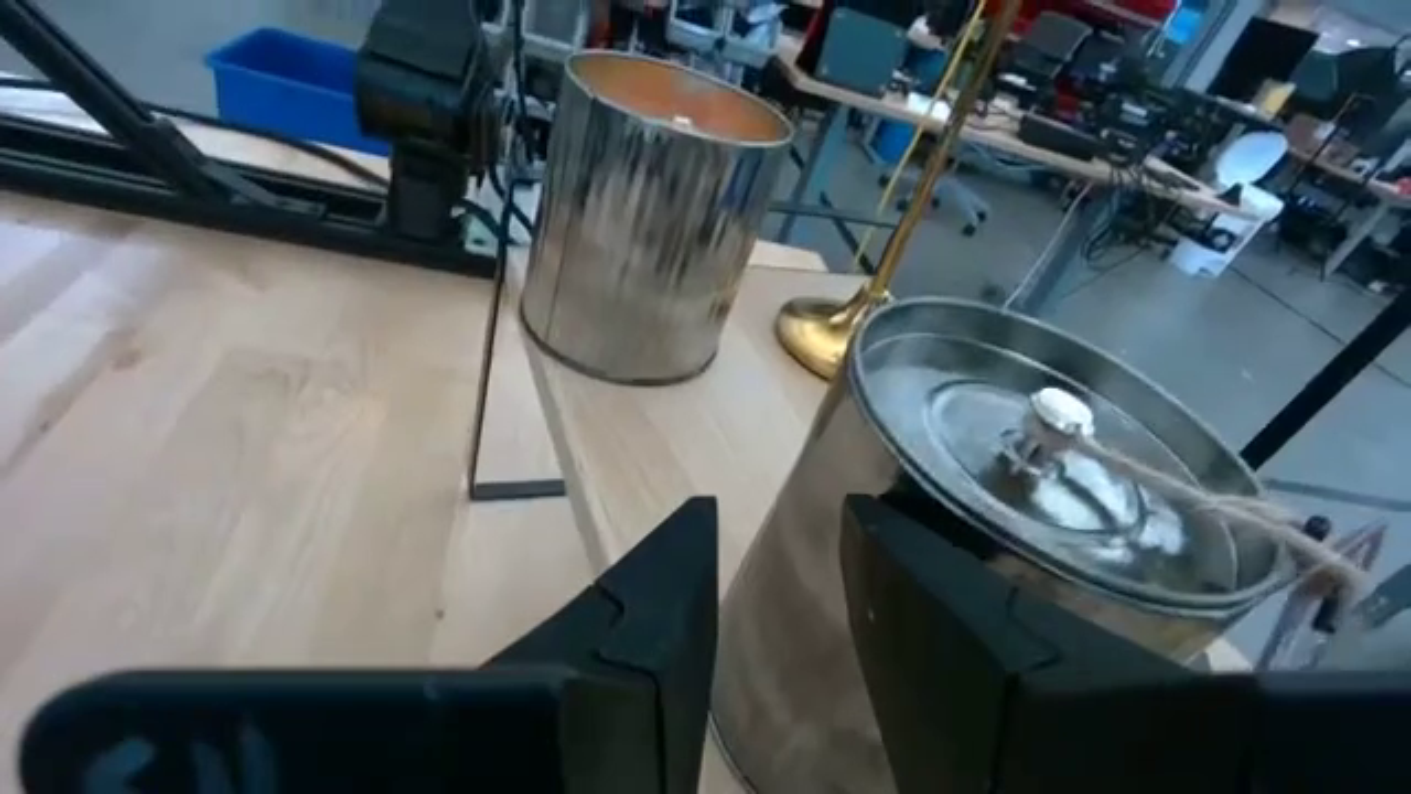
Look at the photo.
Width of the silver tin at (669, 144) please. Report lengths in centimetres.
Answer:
6.8 cm.
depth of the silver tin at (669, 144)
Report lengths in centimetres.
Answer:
19.8 cm.
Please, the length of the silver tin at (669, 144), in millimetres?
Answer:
113 mm.
